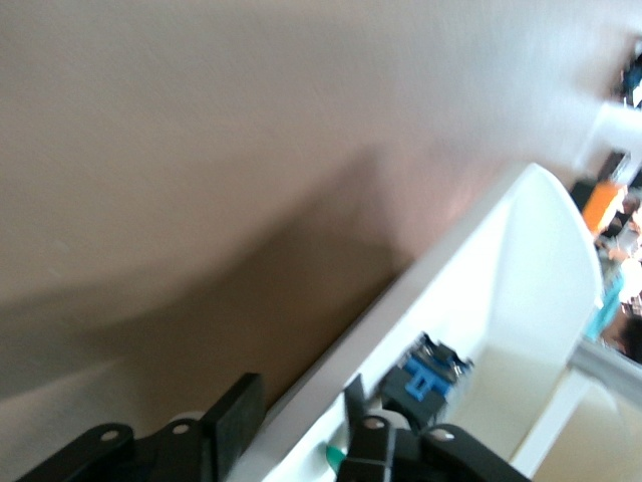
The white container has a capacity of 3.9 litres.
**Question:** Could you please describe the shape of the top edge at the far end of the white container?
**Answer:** It is rounded, curving over at the far end.

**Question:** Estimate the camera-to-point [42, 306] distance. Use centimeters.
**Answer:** 14.3 centimeters.

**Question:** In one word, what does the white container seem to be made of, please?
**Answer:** Plastic

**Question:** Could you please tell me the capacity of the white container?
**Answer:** The white container has a capacity of 3.9 litres.

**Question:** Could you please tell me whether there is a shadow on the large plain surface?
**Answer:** Yes, a dark shadow falls across that surface.

